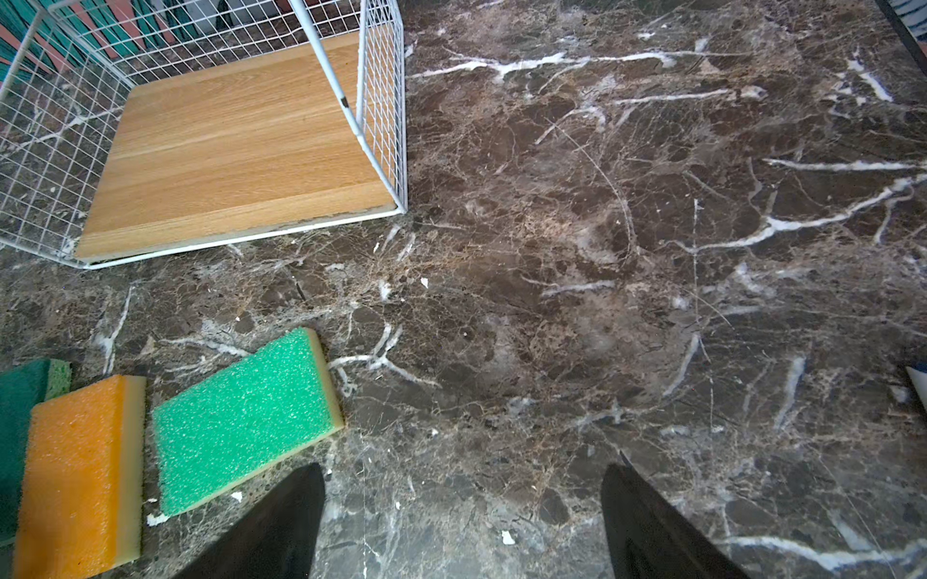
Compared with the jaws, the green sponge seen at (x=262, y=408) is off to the left.
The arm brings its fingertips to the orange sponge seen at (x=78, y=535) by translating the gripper 246 mm left, 135 mm down and 64 mm forward.
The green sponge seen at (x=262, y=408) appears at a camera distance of 213 mm.
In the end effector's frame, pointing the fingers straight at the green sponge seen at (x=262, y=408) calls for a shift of 127 mm left and 68 mm down.
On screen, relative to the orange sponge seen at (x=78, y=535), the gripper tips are higher.
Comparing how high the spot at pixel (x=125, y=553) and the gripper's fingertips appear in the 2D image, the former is lower.
